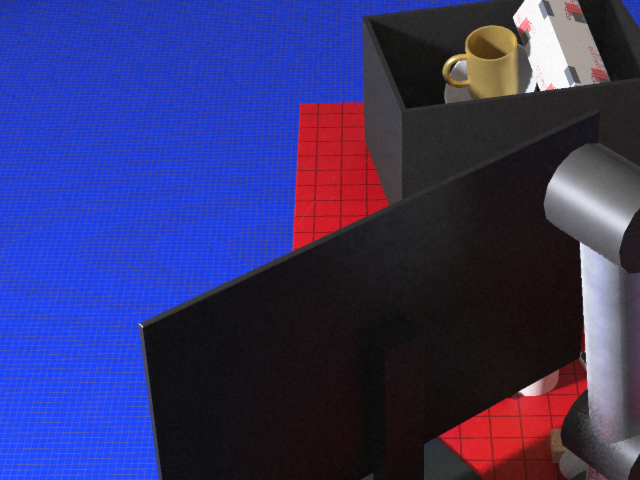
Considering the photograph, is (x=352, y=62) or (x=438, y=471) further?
(x=352, y=62)

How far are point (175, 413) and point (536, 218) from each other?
0.481 metres

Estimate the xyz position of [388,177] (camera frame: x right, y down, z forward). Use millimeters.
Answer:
(99, -91, 2462)

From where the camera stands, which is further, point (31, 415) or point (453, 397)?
point (31, 415)

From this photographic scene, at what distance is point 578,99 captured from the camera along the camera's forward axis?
2330mm

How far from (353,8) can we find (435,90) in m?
2.194

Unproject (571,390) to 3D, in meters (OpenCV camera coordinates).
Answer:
(0.321, 0.192, 2.169)

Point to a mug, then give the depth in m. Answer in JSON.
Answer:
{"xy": [488, 63], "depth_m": 2.408}

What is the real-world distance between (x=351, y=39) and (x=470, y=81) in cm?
217.1

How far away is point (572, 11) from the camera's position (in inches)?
96.31

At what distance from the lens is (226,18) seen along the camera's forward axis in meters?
4.717

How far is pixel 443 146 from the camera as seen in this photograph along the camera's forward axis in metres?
2.335

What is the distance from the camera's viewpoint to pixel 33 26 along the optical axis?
185.70 inches

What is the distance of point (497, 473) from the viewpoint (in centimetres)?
205.8

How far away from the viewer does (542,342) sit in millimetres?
2040

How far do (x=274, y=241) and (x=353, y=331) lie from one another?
6.925ft

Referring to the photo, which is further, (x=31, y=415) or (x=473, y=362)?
(x=31, y=415)

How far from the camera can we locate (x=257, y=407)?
177.9 centimetres
